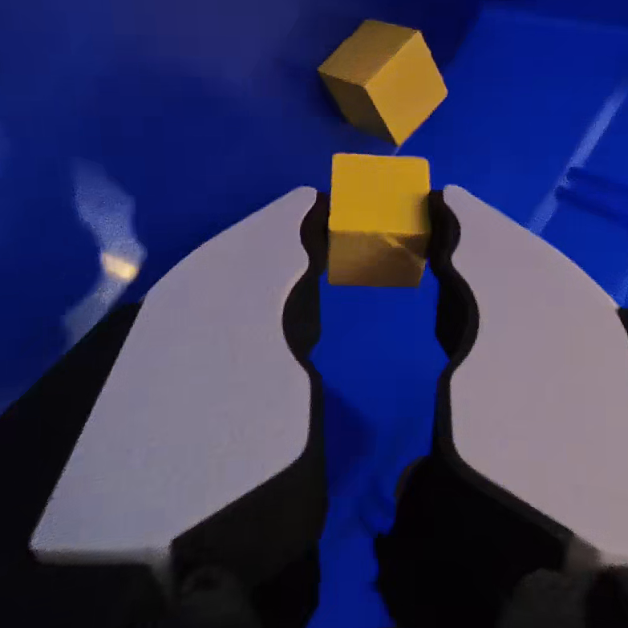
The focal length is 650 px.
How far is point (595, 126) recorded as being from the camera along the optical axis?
0.15m

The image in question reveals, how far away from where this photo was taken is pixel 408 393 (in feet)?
0.53

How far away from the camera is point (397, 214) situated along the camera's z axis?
12.1cm

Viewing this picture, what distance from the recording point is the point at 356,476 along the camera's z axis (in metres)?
0.16

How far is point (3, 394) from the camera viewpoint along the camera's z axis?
0.497ft

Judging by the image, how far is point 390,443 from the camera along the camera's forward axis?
161 millimetres

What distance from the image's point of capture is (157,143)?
0.14 meters
